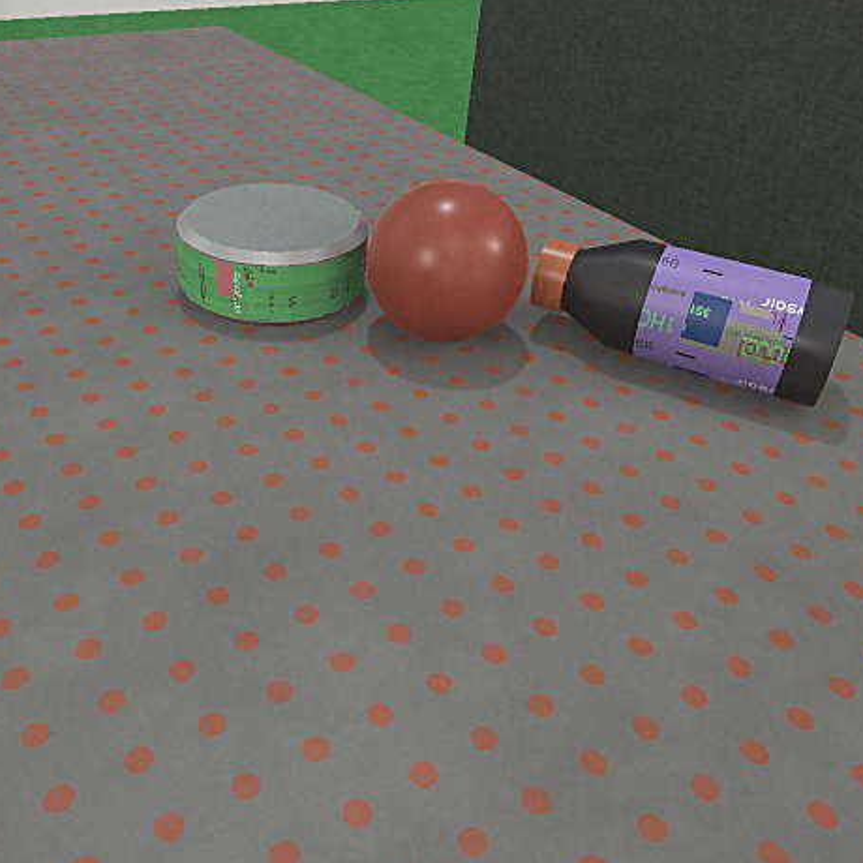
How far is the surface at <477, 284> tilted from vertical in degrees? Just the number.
11
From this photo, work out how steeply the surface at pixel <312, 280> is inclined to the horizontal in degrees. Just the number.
90
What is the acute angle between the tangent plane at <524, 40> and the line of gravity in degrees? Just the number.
0
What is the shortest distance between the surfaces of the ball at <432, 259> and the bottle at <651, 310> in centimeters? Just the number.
0.5
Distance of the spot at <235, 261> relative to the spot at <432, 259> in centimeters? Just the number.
8.3
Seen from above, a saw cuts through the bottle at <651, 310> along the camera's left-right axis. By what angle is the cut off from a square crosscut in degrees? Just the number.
70
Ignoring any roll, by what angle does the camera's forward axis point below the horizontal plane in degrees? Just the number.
36
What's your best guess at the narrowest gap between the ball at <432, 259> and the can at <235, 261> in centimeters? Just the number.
0.7
